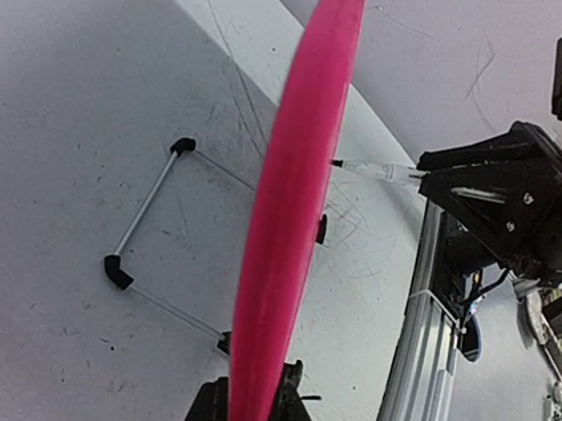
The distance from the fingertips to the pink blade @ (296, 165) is 0.075 m.
